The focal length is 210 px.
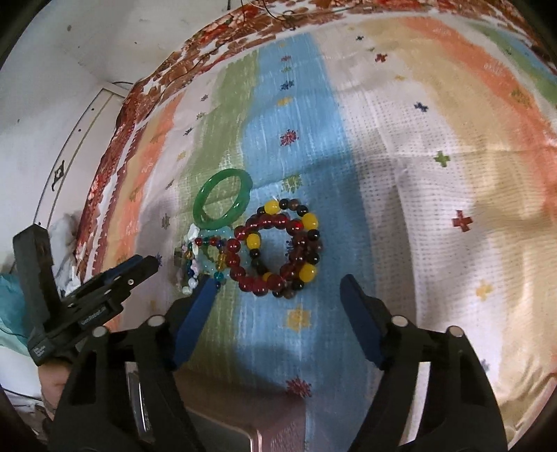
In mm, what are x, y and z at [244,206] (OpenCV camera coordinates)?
(-33, -19, 209)

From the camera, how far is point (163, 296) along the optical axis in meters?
0.223

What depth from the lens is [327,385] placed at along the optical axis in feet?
0.391

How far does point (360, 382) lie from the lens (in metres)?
0.109

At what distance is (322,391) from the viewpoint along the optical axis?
0.119 metres

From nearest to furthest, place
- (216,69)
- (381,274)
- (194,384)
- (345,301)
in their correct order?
(345,301) → (381,274) → (194,384) → (216,69)

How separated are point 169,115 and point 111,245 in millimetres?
337

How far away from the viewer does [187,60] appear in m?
0.563

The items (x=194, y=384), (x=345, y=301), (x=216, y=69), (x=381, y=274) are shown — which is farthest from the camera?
(x=216, y=69)

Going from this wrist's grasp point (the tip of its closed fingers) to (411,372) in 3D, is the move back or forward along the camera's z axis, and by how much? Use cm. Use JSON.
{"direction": "back", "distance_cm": 8.5}

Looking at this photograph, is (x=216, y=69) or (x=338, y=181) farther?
(x=216, y=69)

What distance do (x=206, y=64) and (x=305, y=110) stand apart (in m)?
0.501

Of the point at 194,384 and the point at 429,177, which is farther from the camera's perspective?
the point at 194,384

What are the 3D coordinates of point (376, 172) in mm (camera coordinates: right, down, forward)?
(80, -43, 157)

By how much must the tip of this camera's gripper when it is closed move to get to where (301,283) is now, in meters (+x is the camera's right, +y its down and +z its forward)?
(0.016, 0.007, 0.027)

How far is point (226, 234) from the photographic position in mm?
210

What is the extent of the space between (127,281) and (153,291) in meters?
0.094

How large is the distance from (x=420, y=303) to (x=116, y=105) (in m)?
1.363

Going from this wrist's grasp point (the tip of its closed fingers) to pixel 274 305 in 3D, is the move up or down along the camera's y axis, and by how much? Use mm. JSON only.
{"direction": "down", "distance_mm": 28}

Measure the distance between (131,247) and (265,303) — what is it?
0.271 metres

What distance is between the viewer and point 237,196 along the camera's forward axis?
216 millimetres

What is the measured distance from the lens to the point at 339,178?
0.171m

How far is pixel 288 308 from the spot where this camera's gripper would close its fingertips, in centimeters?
4.1

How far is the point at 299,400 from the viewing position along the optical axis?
12.3 centimetres

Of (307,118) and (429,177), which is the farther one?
(307,118)

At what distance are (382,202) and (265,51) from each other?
0.421 metres

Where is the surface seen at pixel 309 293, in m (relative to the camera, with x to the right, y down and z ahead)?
(0.023, 0.052, 0.154)
